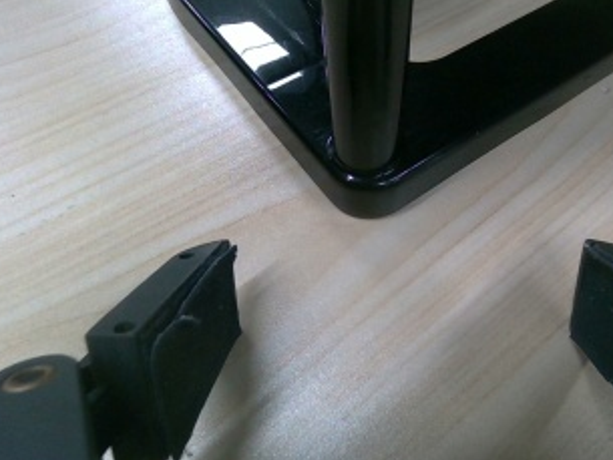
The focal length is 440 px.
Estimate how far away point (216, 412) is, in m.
0.094
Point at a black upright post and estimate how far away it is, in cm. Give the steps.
Position in the image: (366, 77)
Edges: (328, 84), (402, 84)
Span in pixels = 402 - 328 = 74 px
Real span ≈ 1.5 cm
Depth = focal length · real span / span in pixels = 440 · 1.5 / 74 = 8.9 cm
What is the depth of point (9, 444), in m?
0.048
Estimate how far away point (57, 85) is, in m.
0.140
